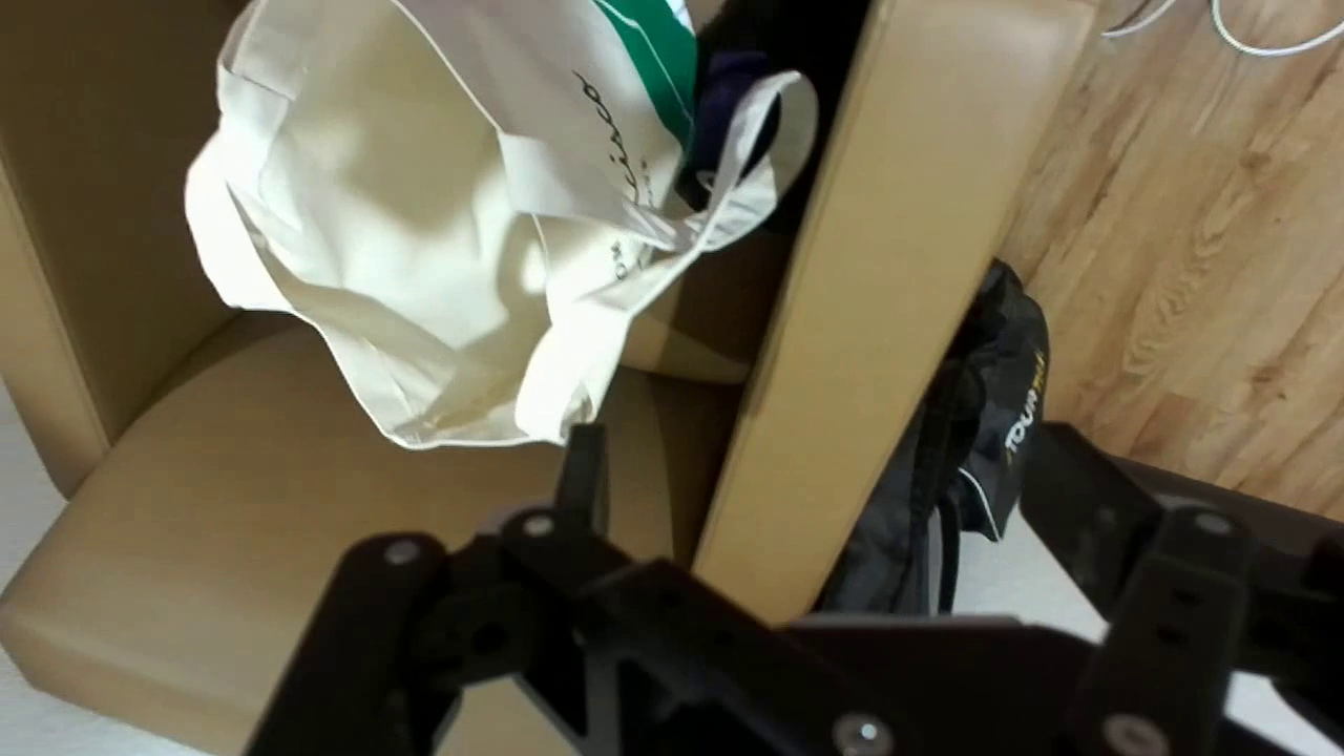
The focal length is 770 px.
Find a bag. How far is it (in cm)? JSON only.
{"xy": [420, 211], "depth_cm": 54.4}
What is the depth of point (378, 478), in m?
0.715
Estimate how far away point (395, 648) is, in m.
0.090
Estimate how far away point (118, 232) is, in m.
0.663
